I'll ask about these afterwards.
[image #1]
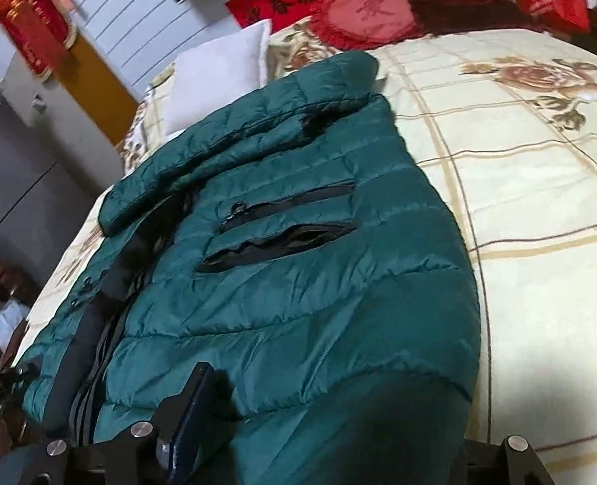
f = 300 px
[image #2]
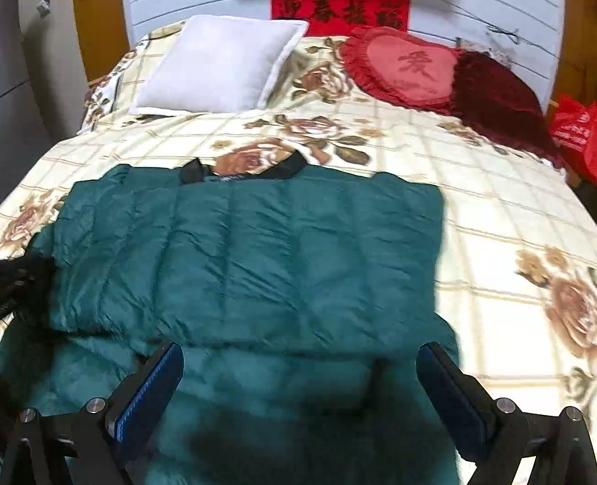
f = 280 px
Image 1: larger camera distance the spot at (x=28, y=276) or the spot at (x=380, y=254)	the spot at (x=28, y=276)
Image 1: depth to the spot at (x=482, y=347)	10.2 cm
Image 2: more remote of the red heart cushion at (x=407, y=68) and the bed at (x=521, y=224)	the red heart cushion
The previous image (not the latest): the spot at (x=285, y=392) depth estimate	9.7 cm
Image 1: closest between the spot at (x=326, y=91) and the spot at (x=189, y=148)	the spot at (x=326, y=91)
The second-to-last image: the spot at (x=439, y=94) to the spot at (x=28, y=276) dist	165.2 cm
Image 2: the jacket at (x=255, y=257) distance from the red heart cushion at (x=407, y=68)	89.3 cm
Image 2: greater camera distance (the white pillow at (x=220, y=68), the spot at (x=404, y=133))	the white pillow at (x=220, y=68)
